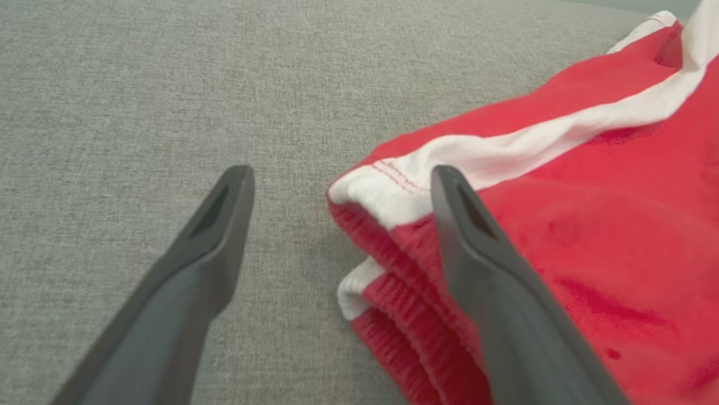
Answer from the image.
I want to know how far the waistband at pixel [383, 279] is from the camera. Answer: 5.0 inches
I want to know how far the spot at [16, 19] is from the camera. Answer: 7.4 inches
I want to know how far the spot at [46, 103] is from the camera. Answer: 6.5 inches
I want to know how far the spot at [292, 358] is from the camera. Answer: 5.3 inches
